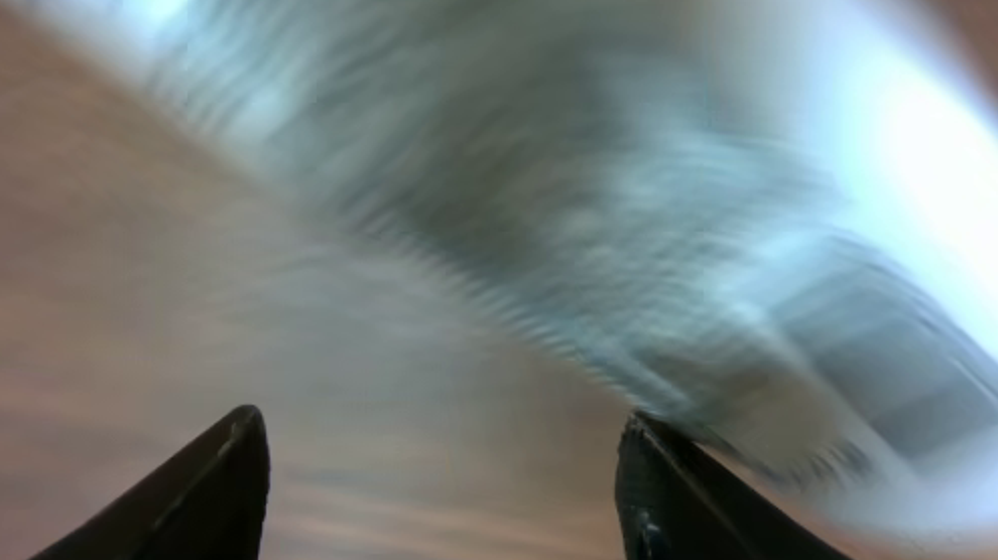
The lateral correction needed for the white Pantene tube seen at 569,57 is to the right.
Ignoring sideways offset, the white Pantene tube seen at 569,57 is ahead of the fingertips along the approach axis by 2.7 cm.
